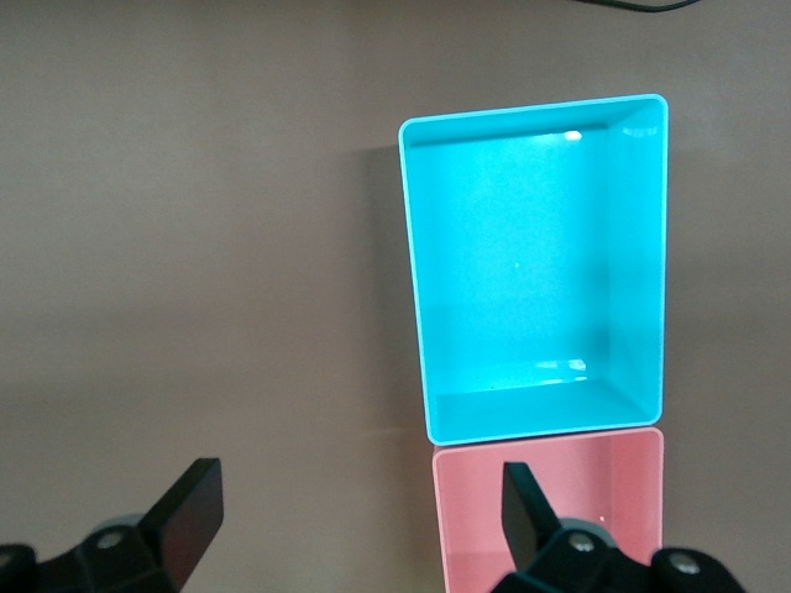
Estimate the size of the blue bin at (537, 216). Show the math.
True size ≈ 31.8 cm
Edges: (531, 107), (562, 431)
Apparent size = √((562 − 531)² + (431 − 107)²) = 325 px
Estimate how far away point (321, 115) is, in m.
0.513
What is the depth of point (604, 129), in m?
0.514
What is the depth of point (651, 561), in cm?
10.0
